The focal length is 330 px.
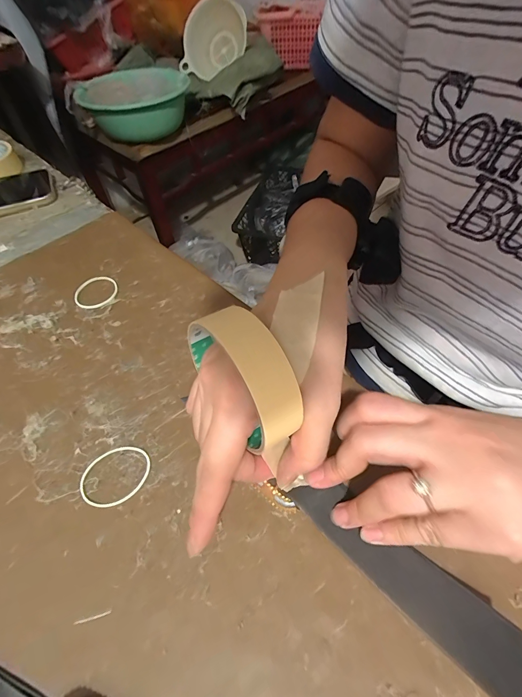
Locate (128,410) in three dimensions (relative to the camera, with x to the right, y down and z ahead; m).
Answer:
(-0.100, 0.046, 0.247)

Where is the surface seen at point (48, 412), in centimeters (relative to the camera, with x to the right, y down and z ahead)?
(-15.9, 4.8, 24.6)

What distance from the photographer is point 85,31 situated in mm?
979

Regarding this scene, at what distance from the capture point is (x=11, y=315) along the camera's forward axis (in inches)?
12.10

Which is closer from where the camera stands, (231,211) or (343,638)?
(343,638)

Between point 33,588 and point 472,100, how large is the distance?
0.361m

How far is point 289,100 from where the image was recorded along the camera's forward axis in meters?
1.284

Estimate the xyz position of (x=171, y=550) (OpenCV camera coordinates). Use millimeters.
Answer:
(-52, 118, 193)

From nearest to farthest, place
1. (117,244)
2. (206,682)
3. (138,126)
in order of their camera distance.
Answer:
1. (206,682)
2. (117,244)
3. (138,126)

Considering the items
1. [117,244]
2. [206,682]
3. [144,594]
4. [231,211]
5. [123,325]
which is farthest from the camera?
[231,211]

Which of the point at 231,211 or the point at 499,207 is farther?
the point at 231,211

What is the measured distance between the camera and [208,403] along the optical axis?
17.4 centimetres

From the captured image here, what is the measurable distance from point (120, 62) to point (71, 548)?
1.397 m

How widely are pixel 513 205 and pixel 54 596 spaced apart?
1.109 ft

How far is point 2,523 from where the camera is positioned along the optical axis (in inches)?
8.10

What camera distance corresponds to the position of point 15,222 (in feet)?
1.299

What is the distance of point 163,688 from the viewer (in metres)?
0.160

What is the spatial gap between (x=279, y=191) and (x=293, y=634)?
145.0 cm

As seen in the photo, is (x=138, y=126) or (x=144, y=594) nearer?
(x=144, y=594)

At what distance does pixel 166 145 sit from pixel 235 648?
1197mm

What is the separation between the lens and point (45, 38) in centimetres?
96.3

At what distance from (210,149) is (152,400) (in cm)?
116.1

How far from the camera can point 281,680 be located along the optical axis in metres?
0.160
